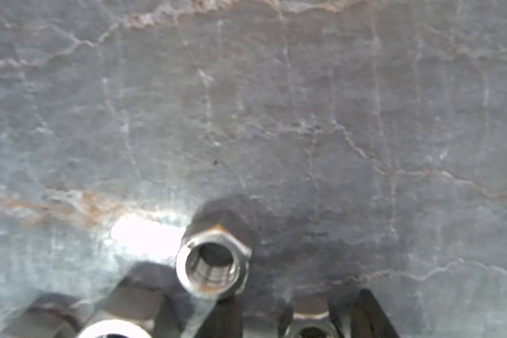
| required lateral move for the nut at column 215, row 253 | left |
